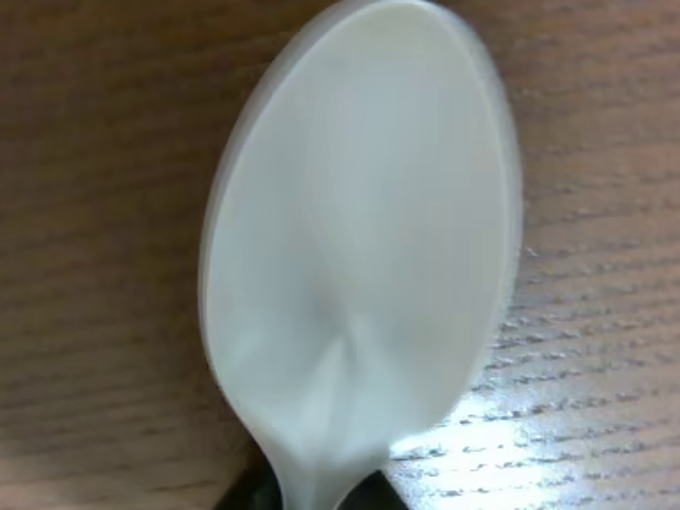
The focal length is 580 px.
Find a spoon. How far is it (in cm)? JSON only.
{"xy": [361, 233], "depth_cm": 7.6}
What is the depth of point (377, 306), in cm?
8.0
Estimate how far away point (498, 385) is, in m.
0.089
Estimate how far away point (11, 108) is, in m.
0.075
